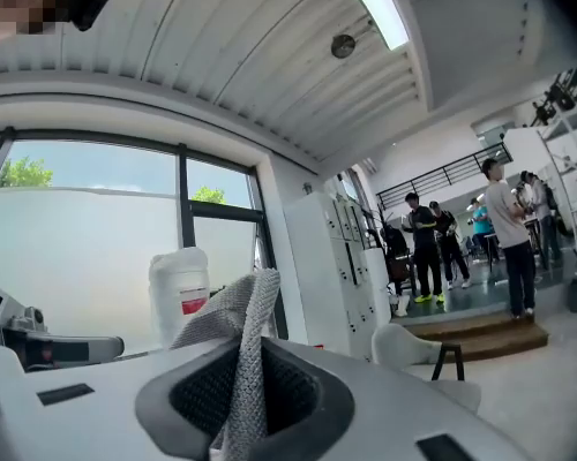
<question>How far away does the surface at (132, 213) sit from the point where this was shot, in m? Round it.</question>
<answer>Roughly 1.0 m.</answer>
<question>Which one is deeper in the image, the surface at (162, 322) or the surface at (278, 225)?</question>
<answer>The surface at (278, 225).</answer>
<question>So how far is the surface at (278, 225) from the surface at (304, 218), in m? Round it.</question>
<answer>Roughly 0.3 m.</answer>
